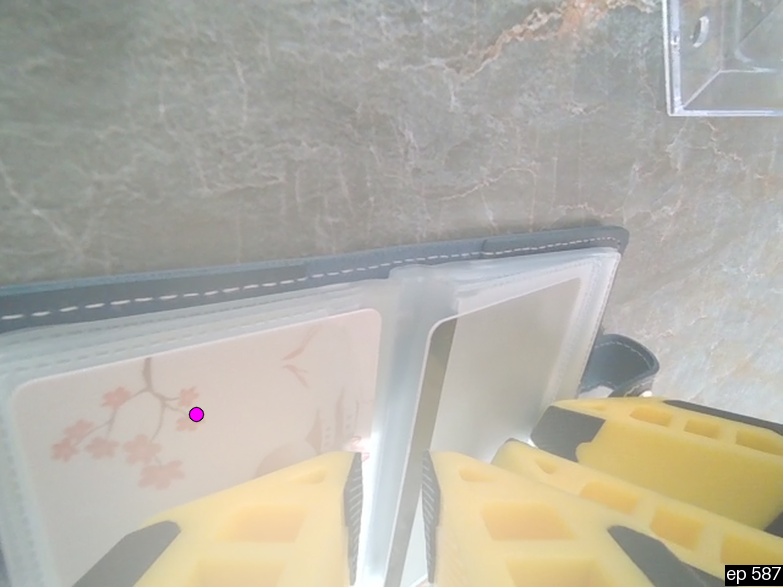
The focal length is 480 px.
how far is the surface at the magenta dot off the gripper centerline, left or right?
3.1 centimeters to the left
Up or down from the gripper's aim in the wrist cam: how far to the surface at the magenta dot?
2.2 centimeters up
